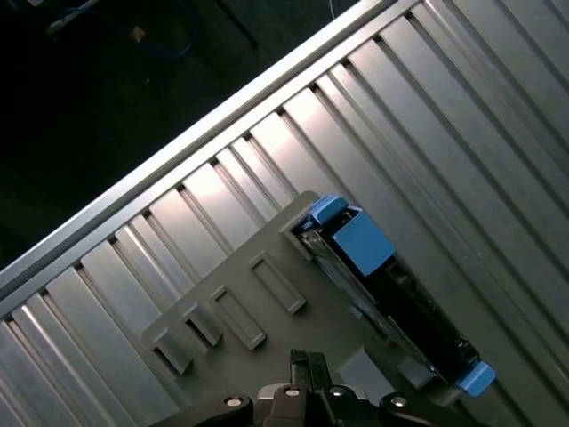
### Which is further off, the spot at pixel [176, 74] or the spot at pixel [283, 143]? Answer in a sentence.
I think the spot at pixel [176, 74].

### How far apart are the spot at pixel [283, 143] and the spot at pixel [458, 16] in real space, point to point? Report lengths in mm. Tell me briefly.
Looks like 215mm.

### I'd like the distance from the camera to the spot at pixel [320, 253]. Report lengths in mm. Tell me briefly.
Somewhere near 232mm.

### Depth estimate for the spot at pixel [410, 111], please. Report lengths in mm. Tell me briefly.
Depth: 337mm.

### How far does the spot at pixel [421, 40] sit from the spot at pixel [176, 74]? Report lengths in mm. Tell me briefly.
About 1038mm, straight-line.

